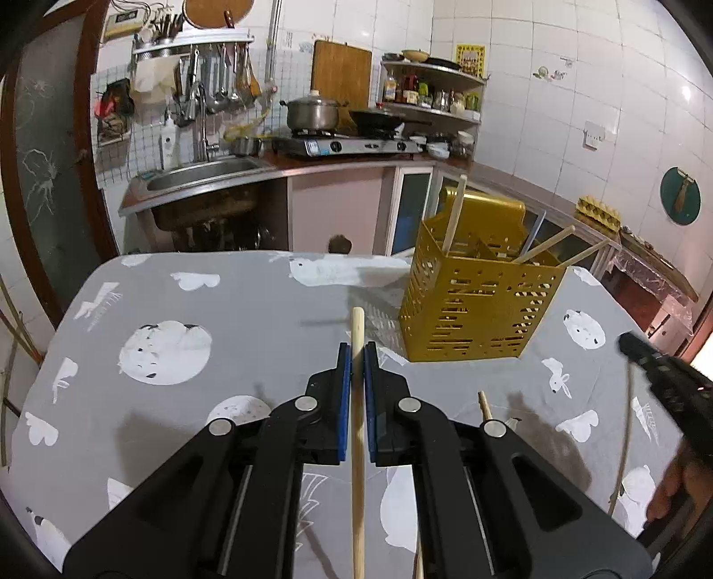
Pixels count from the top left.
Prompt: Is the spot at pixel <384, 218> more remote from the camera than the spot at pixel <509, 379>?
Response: Yep.

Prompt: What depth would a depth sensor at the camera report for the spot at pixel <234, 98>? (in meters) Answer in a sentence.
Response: The camera's distance to the spot at pixel <234, 98> comes out to 1.00 metres.

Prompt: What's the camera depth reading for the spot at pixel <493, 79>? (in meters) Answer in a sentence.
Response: The z-distance from the camera to the spot at pixel <493, 79> is 1.36 metres.

